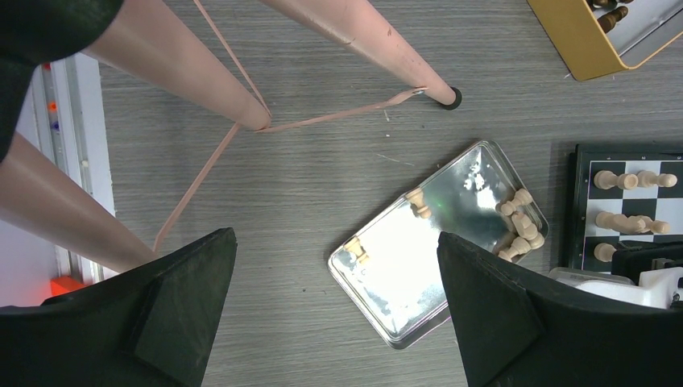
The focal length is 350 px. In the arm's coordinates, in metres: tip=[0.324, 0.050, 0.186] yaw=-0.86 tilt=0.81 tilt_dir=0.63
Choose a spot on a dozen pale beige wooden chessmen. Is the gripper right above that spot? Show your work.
Dozen pale beige wooden chessmen: pixel (416, 195)
Going straight down, the gripper lands at: (321, 201)
Error right in the picture ≈ 0.085 m
Error up in the picture ≈ 0.006 m
Picture right, in the arm's axes = (cos(yaw), sin(yaw)) = (cos(-0.86), sin(-0.86)) = (0.652, -0.758)
Picture up, in the arm's axes = (-sin(yaw), cos(yaw)) = (0.758, 0.652)
Move = error right * picture right + error up * picture up = 0.085 * (0.652, -0.758) + 0.006 * (0.758, 0.652) = (0.060, -0.061) m
Target = tip + move = (0.324, 0.050) + (0.060, -0.061) = (0.384, -0.011) m
Distance to move = sqrt(0.060^2 + (-0.061)^2) = 0.086 m
Lined up (within 0.02 m)? 0.086 >= 0.02, so no
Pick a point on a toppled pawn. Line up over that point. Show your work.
Toppled pawn: pixel (523, 199)
Going straight down, the gripper lands at: (321, 201)
Error right in the picture ≈ 0.188 m
Error up in the picture ≈ 0.001 m
Picture right, in the arm's axes = (cos(yaw), sin(yaw)) = (cos(-0.86), sin(-0.86)) = (0.652, -0.758)
Picture up, in the arm's axes = (-sin(yaw), cos(yaw)) = (0.758, 0.652)
Move = error right * picture right + error up * picture up = 0.188 * (0.652, -0.758) + 0.001 * (0.758, 0.652) = (0.123, -0.142) m
Target = tip + move = (0.324, 0.050) + (0.123, -0.142) = (0.447, -0.092) m
Distance to move = sqrt(0.123^2 + (-0.142)^2) = 0.188 m
Lined up before the move (within 0.02 m)? 0.188 >= 0.02, so no
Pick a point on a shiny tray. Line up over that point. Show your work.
Shiny tray: pixel (392, 285)
Going straight down, the gripper lands at: (321, 201)
Error right in the picture ≈ 0.069 m
Error up in the picture ≈ -0.083 m
Picture right, in the arm's axes = (cos(yaw), sin(yaw)) = (cos(-0.86), sin(-0.86)) = (0.652, -0.758)
Picture up, in the arm's axes = (-sin(yaw), cos(yaw)) = (0.758, 0.652)
Move = error right * picture right + error up * picture up = 0.069 * (0.652, -0.758) + (-0.083) * (0.758, 0.652) = (-0.018, -0.106) m
Target = tip + move = (0.324, 0.050) + (-0.018, -0.106) = (0.306, -0.056) m
Distance to move = sqrt((-0.018)^2 + (-0.106)^2) = 0.108 m
Lined up before the move (within 0.02 m)? 0.108 >= 0.02, so no
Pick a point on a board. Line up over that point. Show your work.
Board: pixel (656, 201)
Going straight down, the gripper lands at: (321, 201)
Error right in the picture ≈ 0.320 m
Error up in the picture ≈ -0.002 m
Picture right, in the arm's axes = (cos(yaw), sin(yaw)) = (cos(-0.86), sin(-0.86)) = (0.652, -0.758)
Picture up, in the arm's axes = (-sin(yaw), cos(yaw)) = (0.758, 0.652)
Move = error right * picture right + error up * picture up = 0.320 * (0.652, -0.758) + (-0.002) * (0.758, 0.652) = (0.207, -0.244) m
Target = tip + move = (0.324, 0.050) + (0.207, -0.244) = (0.531, -0.194) m
Distance to move = sqrt(0.207^2 + (-0.244)^2) = 0.320 m
Lined up before the move (within 0.02 m)? 0.320 >= 0.02, so no
